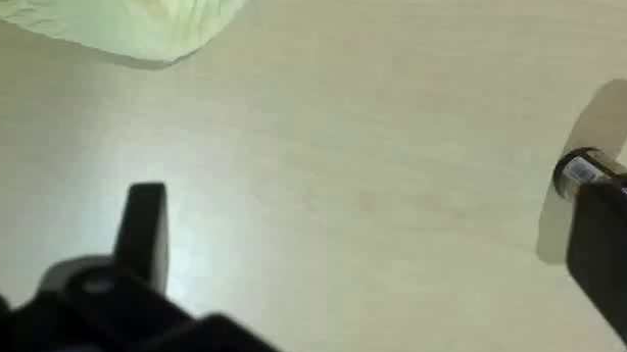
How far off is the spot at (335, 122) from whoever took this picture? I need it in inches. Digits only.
21.8
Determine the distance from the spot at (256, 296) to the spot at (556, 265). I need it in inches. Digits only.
9.9
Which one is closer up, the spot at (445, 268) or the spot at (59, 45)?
spot at (59, 45)
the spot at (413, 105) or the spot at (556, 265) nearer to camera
spot at (413, 105)
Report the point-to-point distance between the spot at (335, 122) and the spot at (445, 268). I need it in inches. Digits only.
6.4
